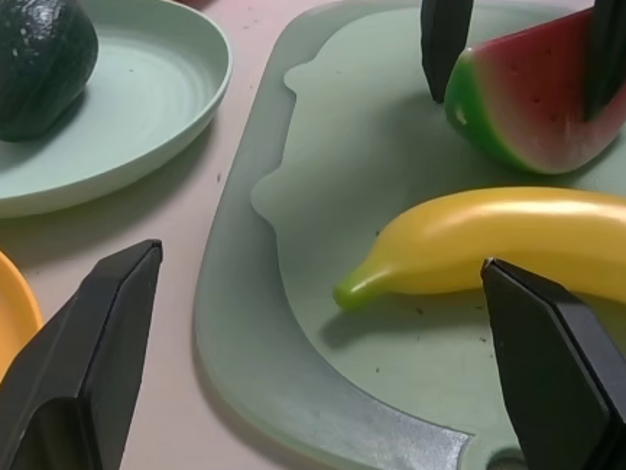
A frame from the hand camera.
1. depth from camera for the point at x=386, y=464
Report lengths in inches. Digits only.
6.5
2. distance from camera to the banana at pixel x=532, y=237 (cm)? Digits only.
19.5
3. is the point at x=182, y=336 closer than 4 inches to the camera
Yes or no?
no
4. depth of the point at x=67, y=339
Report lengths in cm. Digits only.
8.7
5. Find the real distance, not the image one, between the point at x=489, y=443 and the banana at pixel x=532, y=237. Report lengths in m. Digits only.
0.069
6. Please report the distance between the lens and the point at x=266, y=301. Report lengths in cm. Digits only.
20.9
